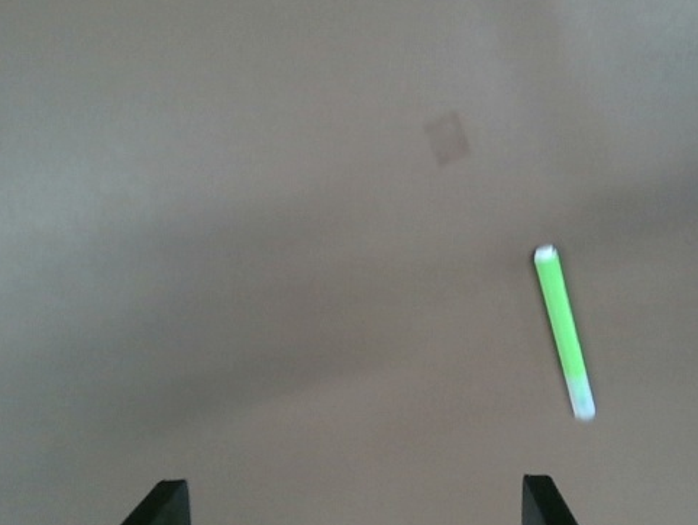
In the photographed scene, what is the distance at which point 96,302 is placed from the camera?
1.342 ft

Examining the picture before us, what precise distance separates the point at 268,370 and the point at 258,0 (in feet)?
0.810

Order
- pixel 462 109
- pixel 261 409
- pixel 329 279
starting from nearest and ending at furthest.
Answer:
pixel 462 109, pixel 329 279, pixel 261 409

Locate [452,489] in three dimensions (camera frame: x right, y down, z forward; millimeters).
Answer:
(81, 176, 426)

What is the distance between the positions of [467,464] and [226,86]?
0.320 metres

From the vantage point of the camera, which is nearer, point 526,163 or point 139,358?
point 526,163

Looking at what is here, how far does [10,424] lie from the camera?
1.434 ft

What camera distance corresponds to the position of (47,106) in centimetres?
37.8

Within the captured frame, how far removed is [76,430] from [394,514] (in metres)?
0.251

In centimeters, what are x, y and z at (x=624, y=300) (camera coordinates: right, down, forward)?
(19.5, 2.7, 38.1)

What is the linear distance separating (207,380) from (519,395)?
229 mm

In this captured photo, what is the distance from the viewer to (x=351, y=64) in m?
0.358

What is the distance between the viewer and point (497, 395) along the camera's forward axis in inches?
15.95

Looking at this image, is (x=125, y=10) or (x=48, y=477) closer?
(x=125, y=10)

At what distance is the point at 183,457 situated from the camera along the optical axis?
0.435 metres

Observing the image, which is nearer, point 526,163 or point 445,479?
point 526,163

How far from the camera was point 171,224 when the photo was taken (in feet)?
1.284

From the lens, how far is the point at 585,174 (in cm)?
36.3

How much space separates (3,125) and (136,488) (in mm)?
277

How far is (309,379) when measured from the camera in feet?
1.353

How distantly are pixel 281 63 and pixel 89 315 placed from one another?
22.2 centimetres

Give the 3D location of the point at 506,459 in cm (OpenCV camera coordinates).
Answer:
(12.0, 15.0, 41.7)

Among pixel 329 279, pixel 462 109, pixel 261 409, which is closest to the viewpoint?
pixel 462 109
